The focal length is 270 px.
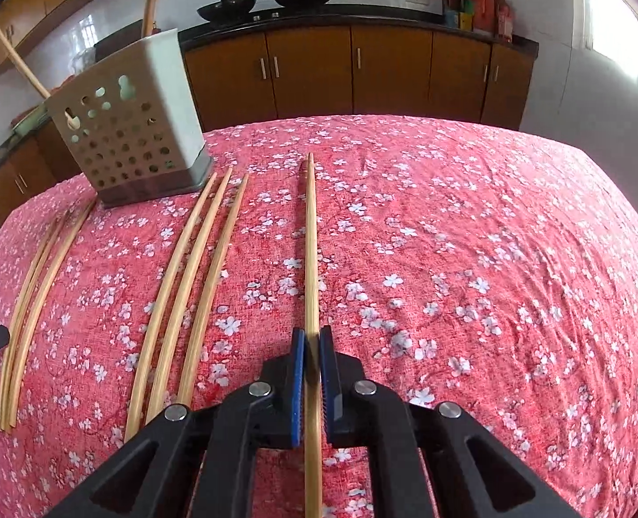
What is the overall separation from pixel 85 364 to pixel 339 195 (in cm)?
21.4

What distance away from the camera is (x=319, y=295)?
0.144 metres

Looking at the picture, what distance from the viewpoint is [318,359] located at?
4.38 inches

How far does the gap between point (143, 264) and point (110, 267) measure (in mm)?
36

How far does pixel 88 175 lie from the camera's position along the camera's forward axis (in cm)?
18.6

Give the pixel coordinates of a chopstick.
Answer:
[17,64]

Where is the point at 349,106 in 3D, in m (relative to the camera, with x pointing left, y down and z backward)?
(-0.153, -0.751, -1.193)

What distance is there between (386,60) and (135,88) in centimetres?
127.1

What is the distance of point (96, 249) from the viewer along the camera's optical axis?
0.181 m

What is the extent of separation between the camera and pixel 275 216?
7.34 inches

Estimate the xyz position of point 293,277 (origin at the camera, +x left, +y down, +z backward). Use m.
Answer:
(0.014, 0.010, -0.152)

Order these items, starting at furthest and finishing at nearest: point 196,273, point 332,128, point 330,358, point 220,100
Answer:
point 220,100 > point 332,128 > point 196,273 > point 330,358

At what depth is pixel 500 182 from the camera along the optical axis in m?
0.212

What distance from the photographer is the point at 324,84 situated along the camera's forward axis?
108.8cm

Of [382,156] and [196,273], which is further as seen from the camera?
[382,156]

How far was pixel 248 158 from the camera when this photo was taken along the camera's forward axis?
0.797 ft

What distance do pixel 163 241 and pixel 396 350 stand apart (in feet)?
0.560

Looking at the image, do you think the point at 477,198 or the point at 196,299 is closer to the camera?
the point at 196,299
